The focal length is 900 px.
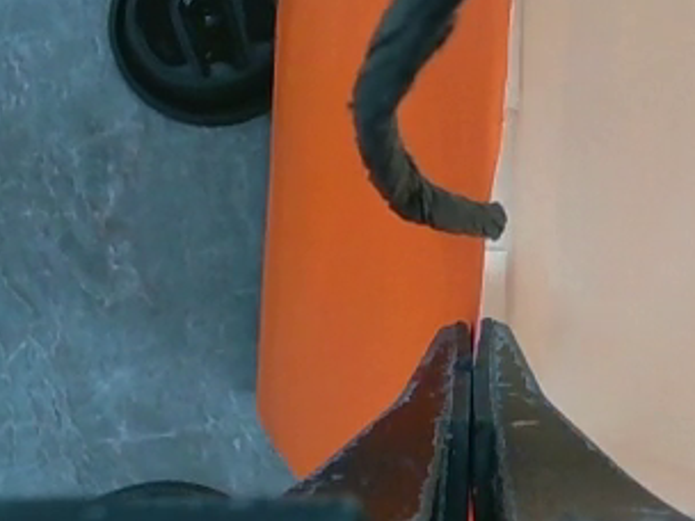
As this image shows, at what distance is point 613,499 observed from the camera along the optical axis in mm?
78

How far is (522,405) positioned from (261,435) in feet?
1.037

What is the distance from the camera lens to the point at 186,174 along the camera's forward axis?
41.9cm

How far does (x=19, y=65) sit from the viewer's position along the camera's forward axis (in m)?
0.420

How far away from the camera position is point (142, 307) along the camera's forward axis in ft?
1.354

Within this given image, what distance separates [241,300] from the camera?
1.363 ft

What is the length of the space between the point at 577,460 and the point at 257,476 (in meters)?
0.335

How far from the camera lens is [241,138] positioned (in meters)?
0.422

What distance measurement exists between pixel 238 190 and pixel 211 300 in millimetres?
51

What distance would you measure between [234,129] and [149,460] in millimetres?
151

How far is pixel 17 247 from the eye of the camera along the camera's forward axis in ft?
1.353

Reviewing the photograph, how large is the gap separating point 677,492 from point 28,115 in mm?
333

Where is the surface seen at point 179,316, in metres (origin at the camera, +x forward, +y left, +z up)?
(0.413, 0.073, -0.024)

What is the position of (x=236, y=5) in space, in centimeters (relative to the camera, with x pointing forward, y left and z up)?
(41.2, 4.9, 11.5)

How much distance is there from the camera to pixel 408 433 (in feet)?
0.325

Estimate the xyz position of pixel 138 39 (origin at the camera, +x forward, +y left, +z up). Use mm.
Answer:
(405, 90, 97)

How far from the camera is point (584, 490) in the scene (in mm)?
80
